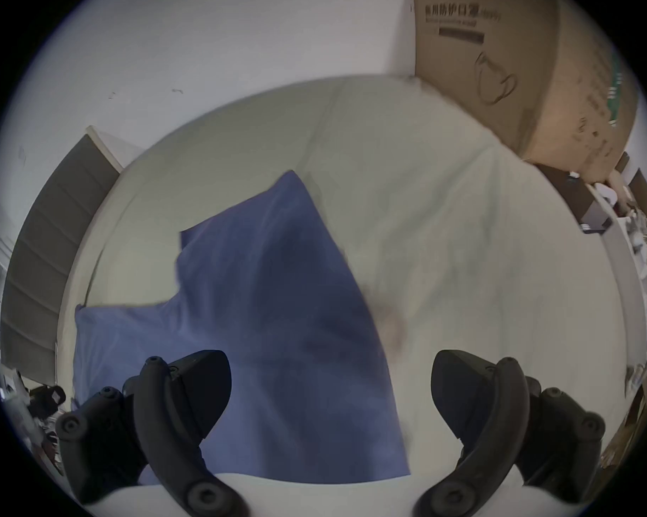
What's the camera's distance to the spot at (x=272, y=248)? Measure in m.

0.185 m

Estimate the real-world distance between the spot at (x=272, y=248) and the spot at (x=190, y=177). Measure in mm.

269 mm

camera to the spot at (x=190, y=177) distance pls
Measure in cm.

30.1 cm

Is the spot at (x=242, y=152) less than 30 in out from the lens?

yes

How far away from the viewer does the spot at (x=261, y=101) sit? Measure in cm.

46.6 cm

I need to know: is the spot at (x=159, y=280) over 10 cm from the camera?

yes

